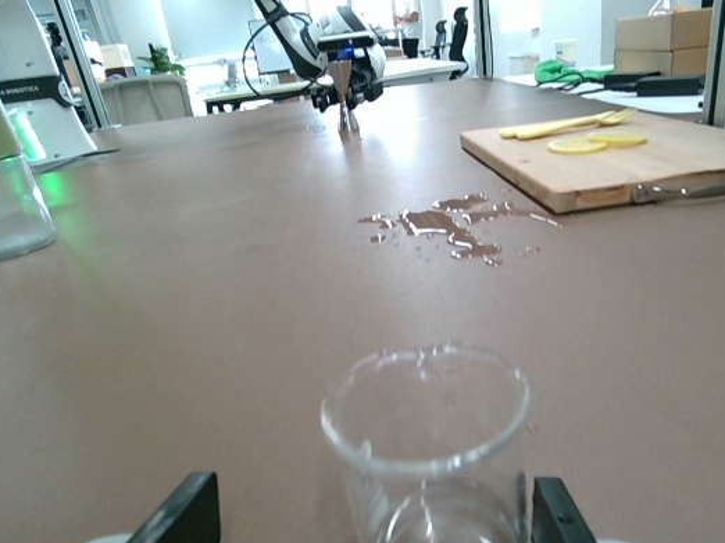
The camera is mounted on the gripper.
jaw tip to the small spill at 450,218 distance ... 30.1 centimeters.
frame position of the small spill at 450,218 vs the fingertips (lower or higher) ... Higher.
